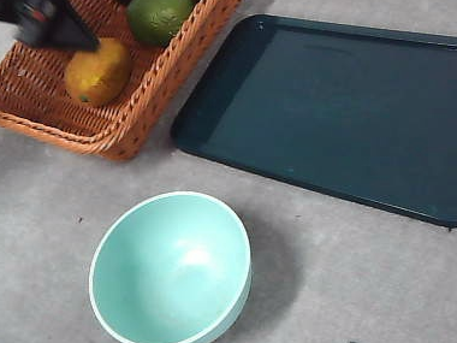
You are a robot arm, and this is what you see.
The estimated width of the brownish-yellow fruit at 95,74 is 72 mm.
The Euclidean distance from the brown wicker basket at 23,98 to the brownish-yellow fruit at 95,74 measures 98 mm.
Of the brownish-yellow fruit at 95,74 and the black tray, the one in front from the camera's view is the black tray.
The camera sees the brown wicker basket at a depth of 568 mm.
